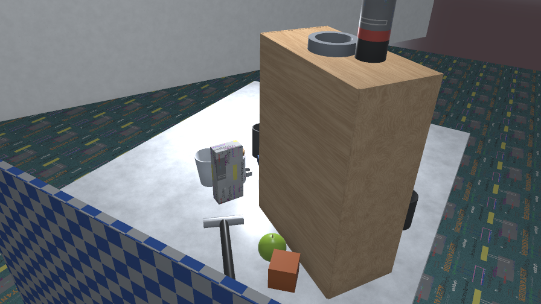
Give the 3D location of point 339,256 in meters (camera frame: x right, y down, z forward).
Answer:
(0.144, 0.220, 0.825)

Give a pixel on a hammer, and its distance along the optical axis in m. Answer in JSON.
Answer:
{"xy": [225, 238], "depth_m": 1.012}

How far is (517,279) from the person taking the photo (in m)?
1.893

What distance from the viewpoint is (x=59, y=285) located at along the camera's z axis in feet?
3.207

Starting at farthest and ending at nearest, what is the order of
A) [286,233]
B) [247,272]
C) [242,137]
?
[242,137] → [286,233] → [247,272]

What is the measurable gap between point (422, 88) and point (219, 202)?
685 mm

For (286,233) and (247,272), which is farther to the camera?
(286,233)

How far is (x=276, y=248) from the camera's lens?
3.103ft

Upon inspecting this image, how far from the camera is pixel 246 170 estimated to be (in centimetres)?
131.3

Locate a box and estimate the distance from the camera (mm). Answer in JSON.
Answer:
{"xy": [227, 171], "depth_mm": 1126}

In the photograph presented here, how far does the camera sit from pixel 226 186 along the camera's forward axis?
3.771 ft

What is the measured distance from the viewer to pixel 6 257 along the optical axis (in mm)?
1106

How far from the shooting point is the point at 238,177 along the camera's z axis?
115.8cm

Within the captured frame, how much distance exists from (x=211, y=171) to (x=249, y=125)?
45.1 centimetres

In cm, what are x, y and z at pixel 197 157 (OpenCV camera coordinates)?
(-22.8, 1.6, 123.4)

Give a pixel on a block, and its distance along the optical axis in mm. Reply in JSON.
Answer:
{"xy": [284, 270], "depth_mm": 877}

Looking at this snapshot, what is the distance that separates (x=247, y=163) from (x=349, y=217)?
0.640 m

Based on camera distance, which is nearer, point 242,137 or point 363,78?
point 363,78

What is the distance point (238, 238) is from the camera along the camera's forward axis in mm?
1049

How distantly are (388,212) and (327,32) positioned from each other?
401 mm
